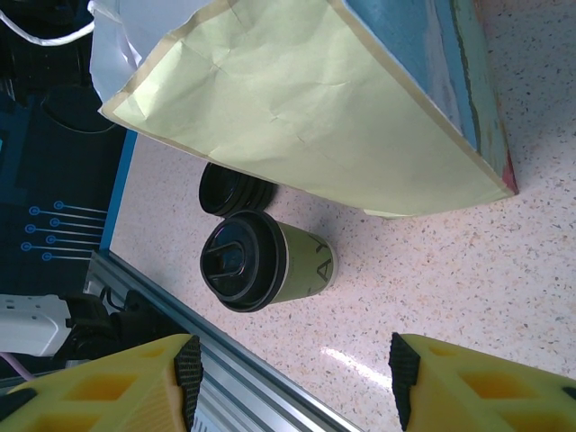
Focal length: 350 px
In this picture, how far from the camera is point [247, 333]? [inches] About 17 in.
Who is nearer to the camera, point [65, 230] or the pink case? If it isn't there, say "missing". missing
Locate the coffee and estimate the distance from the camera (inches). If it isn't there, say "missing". [262, 261], 11 in
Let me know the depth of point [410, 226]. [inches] About 13 in.
